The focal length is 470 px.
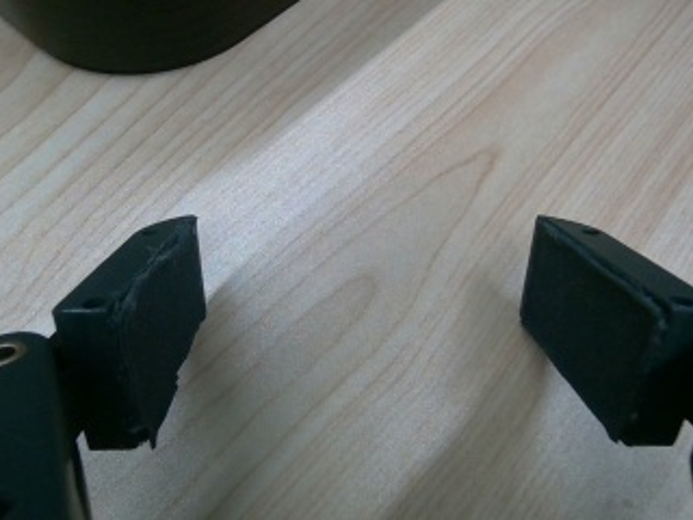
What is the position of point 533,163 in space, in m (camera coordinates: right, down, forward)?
(0.049, -0.025, 0.125)

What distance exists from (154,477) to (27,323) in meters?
0.046

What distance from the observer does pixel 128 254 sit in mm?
77

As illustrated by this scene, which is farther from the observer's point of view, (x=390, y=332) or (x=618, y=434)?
(x=390, y=332)

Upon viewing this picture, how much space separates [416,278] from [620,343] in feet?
0.152

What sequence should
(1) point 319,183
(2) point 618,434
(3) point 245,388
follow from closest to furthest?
1. (2) point 618,434
2. (3) point 245,388
3. (1) point 319,183

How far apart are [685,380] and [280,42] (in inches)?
5.11

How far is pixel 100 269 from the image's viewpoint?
2.86 inches

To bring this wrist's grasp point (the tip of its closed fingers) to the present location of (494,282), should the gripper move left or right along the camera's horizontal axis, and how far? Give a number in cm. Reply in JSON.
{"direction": "right", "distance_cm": 3.3}

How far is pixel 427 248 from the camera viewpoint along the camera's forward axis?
0.374 ft

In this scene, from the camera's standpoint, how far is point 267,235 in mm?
114

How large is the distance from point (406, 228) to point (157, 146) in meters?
0.069

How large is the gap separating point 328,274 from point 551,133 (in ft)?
0.242

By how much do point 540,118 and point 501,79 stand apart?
17 mm

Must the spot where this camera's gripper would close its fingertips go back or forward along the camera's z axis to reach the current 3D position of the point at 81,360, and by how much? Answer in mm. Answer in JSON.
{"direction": "back", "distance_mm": 43}

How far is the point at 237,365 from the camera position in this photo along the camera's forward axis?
0.101 metres

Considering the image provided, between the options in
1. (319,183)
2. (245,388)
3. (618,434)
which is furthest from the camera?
(319,183)

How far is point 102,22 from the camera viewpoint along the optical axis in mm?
117

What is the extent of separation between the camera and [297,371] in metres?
0.101

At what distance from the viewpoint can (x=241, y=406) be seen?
97mm

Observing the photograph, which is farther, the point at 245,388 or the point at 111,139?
the point at 111,139

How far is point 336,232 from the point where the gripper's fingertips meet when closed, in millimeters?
8

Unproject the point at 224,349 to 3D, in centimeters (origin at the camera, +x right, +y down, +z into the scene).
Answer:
(-2.7, 2.0, 10.2)

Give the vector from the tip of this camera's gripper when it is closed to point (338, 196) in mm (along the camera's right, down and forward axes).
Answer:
(-4, -12, 11)

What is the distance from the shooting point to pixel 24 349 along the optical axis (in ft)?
0.205

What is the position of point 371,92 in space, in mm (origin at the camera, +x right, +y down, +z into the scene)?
(7, -48, 134)
